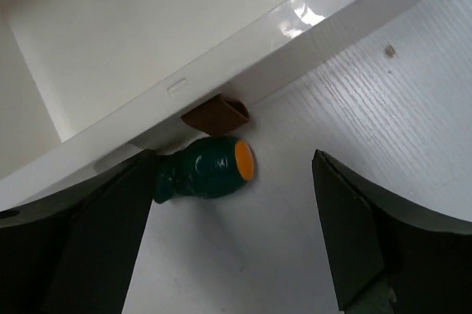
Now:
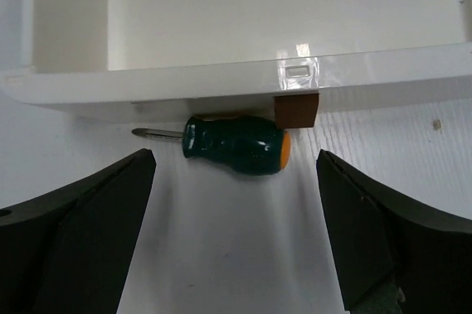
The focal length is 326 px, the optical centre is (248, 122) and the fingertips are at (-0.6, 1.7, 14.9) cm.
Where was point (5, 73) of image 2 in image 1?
out of view
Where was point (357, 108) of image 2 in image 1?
[292, 78]
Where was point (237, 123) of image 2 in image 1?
[188, 150]
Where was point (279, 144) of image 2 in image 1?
[233, 155]
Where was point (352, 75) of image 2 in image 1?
[227, 67]
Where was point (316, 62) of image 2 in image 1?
[188, 71]
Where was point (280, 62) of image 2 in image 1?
[159, 86]
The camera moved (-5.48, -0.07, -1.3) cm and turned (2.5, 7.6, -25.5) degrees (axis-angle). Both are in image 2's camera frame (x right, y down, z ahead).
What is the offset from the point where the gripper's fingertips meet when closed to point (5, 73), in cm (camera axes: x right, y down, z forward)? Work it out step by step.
In image 1: out of view, so can't triangulate
Depth by eye ≈ 14.0 cm
Right of the camera ≈ -10.6 cm
Down from the camera ≈ -2.2 cm
From the fingertips = (right, down, depth) - fingertips = (-10.6, -2.2, 14.0) - (-0.6, 1.7, 14.9) = (-10.0, -3.9, -0.9) cm
Between the fingers? no
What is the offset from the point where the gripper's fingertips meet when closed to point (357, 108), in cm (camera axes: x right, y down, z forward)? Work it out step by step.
In image 1: (292, 78)
Lens distortion: small
Corrected for the turn = (292, 78) rotated by (-2.5, -7.6, 25.5) degrees = (261, 106)
Parallax in x = 261 - 357 = -96 px
Pixels from centre = 261 - 248 = 13 px
Depth = (focal length * move right - pixels from centre * move ahead) / parallax = (326 * (-5.48) - 13 * (-1.3)) / (-96) = (-1786.48 - (-16.9)) / (-96) = -1769.58 / (-96) = 18.4 cm
Right of the camera = (x - centre x) * depth / focal length = (357 - 248) * 18.4 / 326 = 6.2 cm
Down from the camera = (y - centre y) * depth / focal length = (108 - 122) * 18.4 / 326 = -0.8 cm
From the fingertips = (right, down, depth) - fingertips = (6.2, -0.8, 18.4) - (-0.6, 1.7, 14.9) = (6.8, -2.5, 3.5) cm
Between the fingers? no
